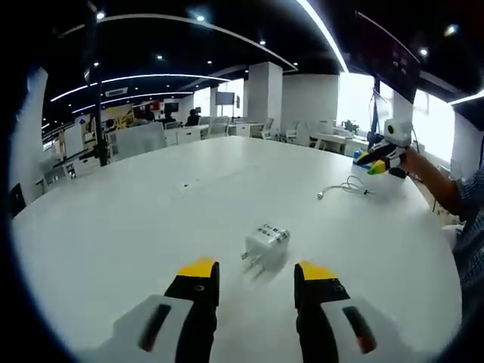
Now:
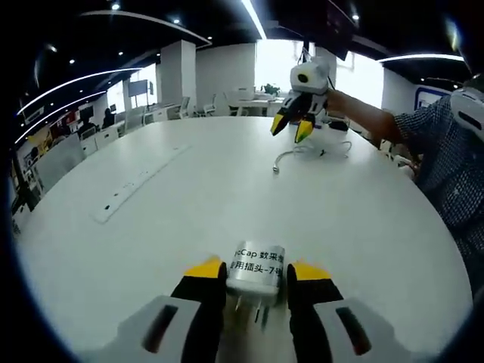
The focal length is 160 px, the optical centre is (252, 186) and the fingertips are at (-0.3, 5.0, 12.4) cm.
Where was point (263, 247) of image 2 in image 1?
[278, 227]
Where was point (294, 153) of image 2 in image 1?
[342, 188]
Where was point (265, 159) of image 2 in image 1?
[318, 188]
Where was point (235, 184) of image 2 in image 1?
[288, 199]
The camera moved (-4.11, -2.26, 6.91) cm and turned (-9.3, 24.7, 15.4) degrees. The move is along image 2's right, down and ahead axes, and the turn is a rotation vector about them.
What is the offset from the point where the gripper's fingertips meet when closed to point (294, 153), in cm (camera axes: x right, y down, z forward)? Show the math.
Same point in image 1: (342, 188)
Lens distortion: too large to triangulate
Depth by eye ≈ 33.9 cm
Right of the camera ≈ 9.2 cm
Down from the camera ≈ -7.3 cm
From the fingertips = (right, down, depth) − fingertips = (9.2, -7.3, 33.9) − (-0.3, 5.0, 12.4) = (9.5, -12.3, 21.5) cm
If I closed now, would that point be between the fingertips? no
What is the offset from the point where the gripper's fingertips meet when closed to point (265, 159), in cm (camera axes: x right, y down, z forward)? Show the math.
Same point in image 1: (318, 188)
Lens distortion: too large to triangulate
Depth by eye ≈ 31.1 cm
Right of the camera = (x − centre x) × depth / focal length = (265 − 252) × 31.1 / 160 = 2.5 cm
Down from the camera = (y − centre y) × depth / focal length = (159 − 186) × 31.1 / 160 = -5.2 cm
From the fingertips = (right, down, depth) − fingertips = (2.5, -5.2, 31.1) − (-0.3, 5.0, 12.4) = (2.8, -10.2, 18.7) cm
If I closed now, would that point be between the fingertips? no
